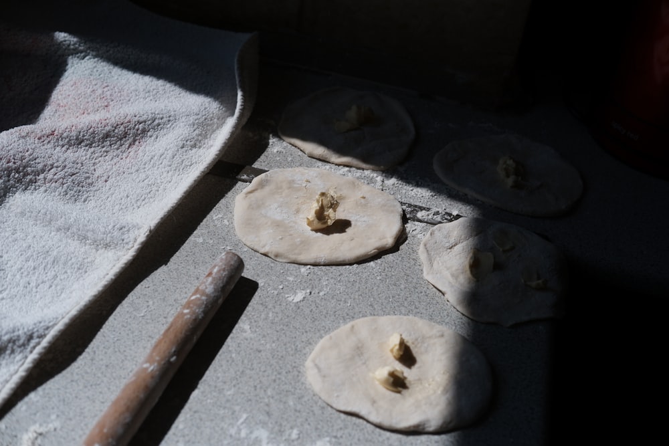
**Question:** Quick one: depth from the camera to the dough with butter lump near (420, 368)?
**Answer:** The depth is 72.6 cm.

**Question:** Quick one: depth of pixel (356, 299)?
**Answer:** The depth is 78.7 cm.

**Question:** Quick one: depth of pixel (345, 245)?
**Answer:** The depth is 82.1 cm.

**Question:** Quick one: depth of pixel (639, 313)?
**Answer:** The depth is 86.3 cm.

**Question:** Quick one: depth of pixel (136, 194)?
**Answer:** The depth is 85.3 cm.

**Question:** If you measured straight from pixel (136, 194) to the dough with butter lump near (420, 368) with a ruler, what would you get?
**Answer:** It comes to 29.7 cm.

